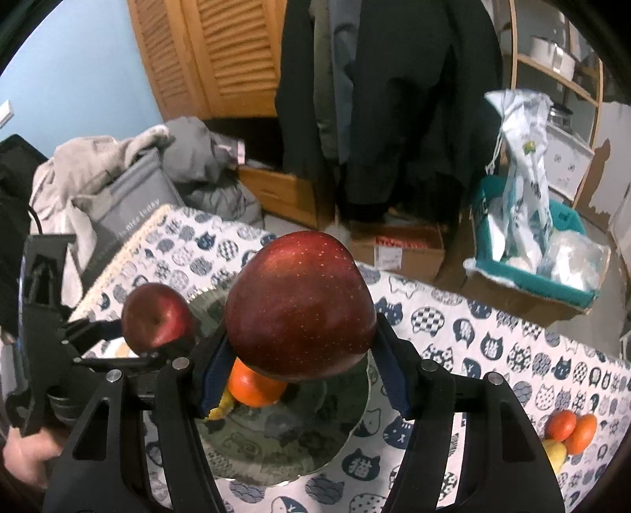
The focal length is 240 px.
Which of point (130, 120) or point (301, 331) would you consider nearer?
point (301, 331)

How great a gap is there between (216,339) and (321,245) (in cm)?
5.7

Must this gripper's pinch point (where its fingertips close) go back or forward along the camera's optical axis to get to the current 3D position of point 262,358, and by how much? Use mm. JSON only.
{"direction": "back", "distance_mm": 44}

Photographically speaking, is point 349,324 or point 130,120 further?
point 130,120

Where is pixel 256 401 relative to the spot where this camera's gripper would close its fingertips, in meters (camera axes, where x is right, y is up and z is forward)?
(-0.047, -0.102, 0.070)

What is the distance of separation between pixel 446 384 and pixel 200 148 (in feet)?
2.546

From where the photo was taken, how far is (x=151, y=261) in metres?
0.390

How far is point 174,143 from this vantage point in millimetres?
603

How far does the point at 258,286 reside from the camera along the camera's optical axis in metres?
0.083

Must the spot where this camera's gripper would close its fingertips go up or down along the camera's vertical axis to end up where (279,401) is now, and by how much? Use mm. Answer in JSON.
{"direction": "down", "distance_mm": 128}

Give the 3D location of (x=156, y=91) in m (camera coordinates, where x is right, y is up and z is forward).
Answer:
(-0.644, 0.709, 0.728)

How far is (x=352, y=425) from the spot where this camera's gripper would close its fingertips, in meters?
0.161

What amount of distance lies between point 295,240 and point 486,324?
279mm

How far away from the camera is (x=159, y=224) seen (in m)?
0.439

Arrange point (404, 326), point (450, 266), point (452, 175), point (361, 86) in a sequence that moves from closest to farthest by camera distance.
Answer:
1. point (404, 326)
2. point (361, 86)
3. point (452, 175)
4. point (450, 266)

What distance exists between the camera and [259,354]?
85 millimetres

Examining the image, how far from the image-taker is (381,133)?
14.62 inches

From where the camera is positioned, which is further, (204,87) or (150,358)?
(204,87)

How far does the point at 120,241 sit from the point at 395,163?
597 millimetres

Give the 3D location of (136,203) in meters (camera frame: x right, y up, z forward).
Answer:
(-0.367, 0.113, 0.429)

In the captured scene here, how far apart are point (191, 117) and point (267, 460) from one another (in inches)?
35.34

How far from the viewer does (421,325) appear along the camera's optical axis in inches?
9.83

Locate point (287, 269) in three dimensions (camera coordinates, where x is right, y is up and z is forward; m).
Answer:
(-0.006, -0.005, 0.083)

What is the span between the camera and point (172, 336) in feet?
0.553

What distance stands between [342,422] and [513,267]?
356 mm

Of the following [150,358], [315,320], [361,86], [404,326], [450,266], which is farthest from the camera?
[450,266]

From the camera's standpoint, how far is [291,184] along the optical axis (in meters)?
0.756
